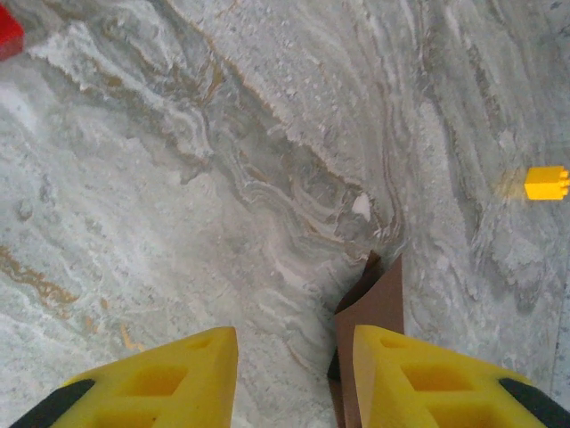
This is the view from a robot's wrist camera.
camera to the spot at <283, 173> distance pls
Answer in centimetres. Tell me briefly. The z-distance from the camera to the spot at <283, 173> is 21 cm.
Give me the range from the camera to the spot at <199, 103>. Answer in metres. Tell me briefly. The distance from the camera to the spot at <199, 103> is 0.17 m.
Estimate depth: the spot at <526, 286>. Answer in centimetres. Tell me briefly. From where the picture was taken, the spot at <526, 286> is about 49 cm away.
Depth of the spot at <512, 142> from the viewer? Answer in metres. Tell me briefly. The spot at <512, 142> is at a depth of 0.44 m.
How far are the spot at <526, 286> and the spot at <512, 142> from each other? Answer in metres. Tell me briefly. From the spot at <526, 286> to the spot at <512, 142> it is 0.21 m.
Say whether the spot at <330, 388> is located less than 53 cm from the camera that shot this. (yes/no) Yes.
